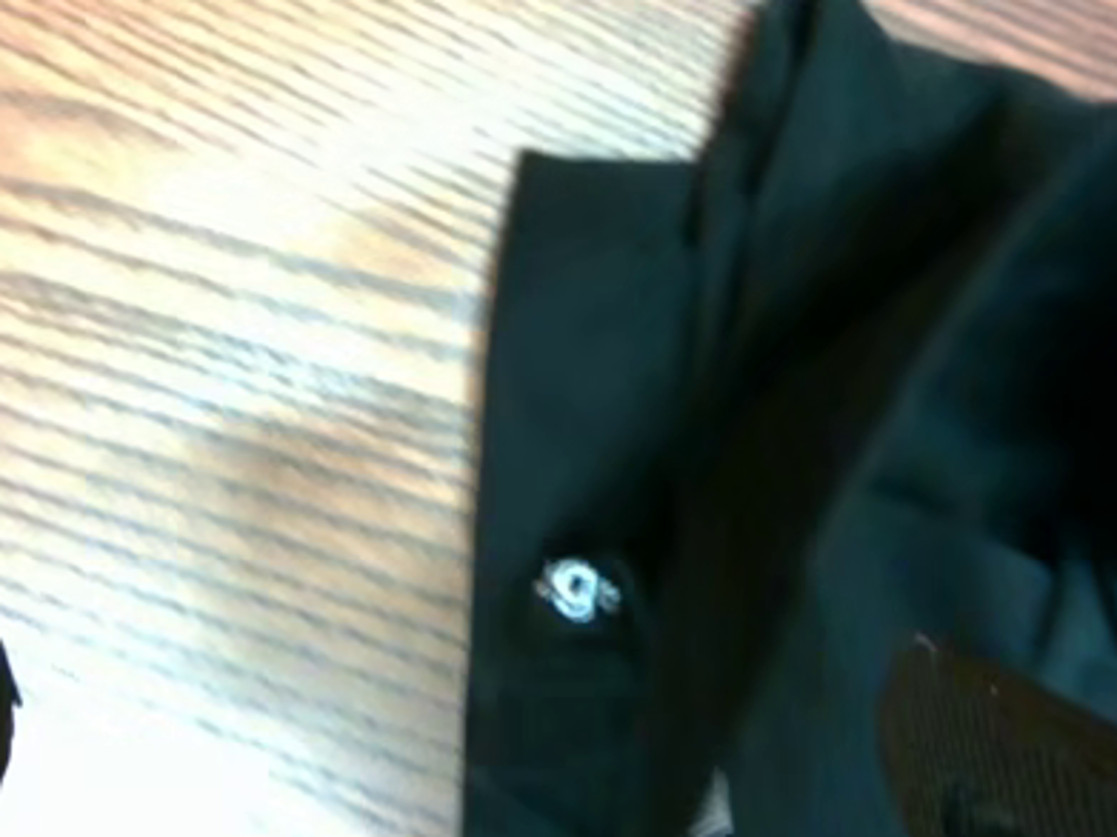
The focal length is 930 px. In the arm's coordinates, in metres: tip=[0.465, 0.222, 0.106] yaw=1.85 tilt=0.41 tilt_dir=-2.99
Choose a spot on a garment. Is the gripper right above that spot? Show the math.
Garment: pixel (912, 284)
Going straight down, the gripper lands at: (417, 486)
Error right in the image ≈ 0.108 m
Error up in the image ≈ 0.045 m
Image right, in the arm's axes = (cos(yaw), sin(yaw)) = (cos(1.85), sin(1.85)) = (-0.276, 0.961)
Image up, in the arm's axes = (-sin(yaw), cos(yaw)) = (-0.961, -0.276)
Move = error right × image right + error up × image up = 0.108 × (-0.276, 0.961) + 0.045 × (-0.961, -0.276) = (-0.073, 0.091) m
Target = tip + move = (0.465, 0.222) + (-0.073, 0.091) = (0.392, 0.313) m
Distance to move = √((-0.073)² + 0.091²) = 0.117 m
Lined up (within 0.02 m)? 0.117 ≥ 0.02, so no
